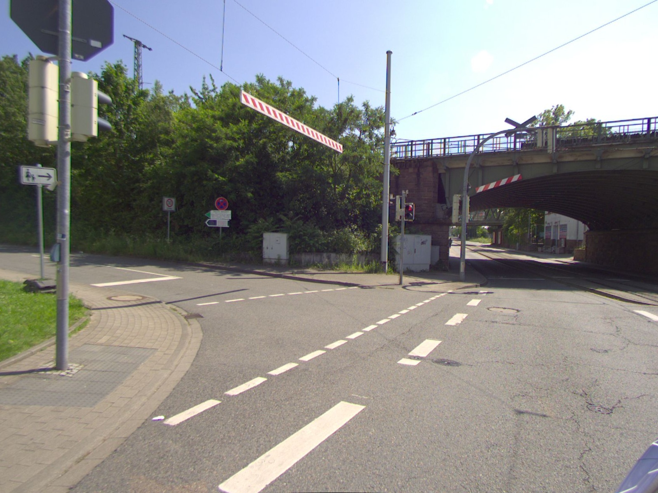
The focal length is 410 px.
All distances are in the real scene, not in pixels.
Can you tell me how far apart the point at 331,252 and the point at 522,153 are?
1025 centimetres

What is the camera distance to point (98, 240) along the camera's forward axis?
2301 centimetres

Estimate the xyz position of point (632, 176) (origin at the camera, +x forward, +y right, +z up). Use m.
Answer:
(20.00, 15.13, 3.36)

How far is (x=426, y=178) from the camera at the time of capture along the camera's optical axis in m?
21.9

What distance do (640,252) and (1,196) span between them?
45600 millimetres

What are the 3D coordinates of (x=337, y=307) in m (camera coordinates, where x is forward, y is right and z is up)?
(9.27, 0.19, -1.32)

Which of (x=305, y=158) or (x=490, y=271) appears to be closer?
(x=305, y=158)

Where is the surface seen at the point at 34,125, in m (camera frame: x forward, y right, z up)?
(4.35, -3.10, 1.22)

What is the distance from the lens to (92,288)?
9702 mm

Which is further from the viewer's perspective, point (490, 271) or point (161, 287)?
point (490, 271)

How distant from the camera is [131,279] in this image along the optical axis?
12540mm

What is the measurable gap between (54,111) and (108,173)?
2075cm

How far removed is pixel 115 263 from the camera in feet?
55.9

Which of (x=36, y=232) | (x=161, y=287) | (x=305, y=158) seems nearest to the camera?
(x=161, y=287)

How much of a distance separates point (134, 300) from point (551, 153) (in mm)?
18507

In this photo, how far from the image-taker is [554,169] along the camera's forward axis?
63.3 feet

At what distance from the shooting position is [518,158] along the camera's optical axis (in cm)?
2005

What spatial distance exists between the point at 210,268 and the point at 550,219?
55784 millimetres

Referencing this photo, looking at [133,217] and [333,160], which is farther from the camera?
[133,217]

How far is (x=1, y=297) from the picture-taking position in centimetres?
688

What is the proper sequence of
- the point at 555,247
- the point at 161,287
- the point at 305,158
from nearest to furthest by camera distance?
the point at 161,287 < the point at 305,158 < the point at 555,247

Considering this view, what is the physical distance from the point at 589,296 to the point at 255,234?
12504 millimetres

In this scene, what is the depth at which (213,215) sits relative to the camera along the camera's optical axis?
19393 mm
